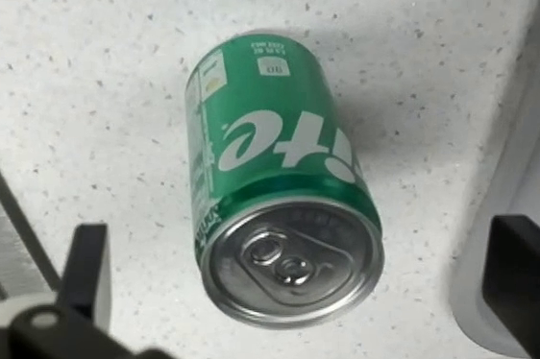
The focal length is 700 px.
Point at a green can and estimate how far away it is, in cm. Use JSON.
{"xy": [282, 203], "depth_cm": 19.4}
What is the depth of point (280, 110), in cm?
22.4
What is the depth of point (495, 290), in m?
0.156
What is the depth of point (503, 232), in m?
0.151
